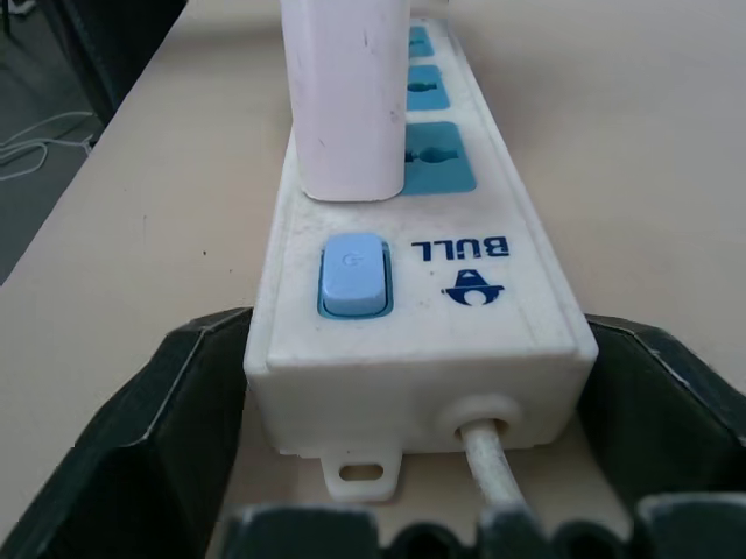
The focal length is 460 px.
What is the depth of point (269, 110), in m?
0.21
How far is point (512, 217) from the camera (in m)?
0.09
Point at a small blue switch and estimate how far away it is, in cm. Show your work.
Pixel: (353, 262)
Endpoints: (322, 274), (386, 274)
Size in pixels = 386 - 322 = 64 px
Actual size: about 1.1 cm
Distance = focal length * actual size / size in pixels = 460 * 1.1 / 64 = 7.9 cm
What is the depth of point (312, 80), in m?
0.09
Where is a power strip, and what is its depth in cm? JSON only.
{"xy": [417, 315], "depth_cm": 7.7}
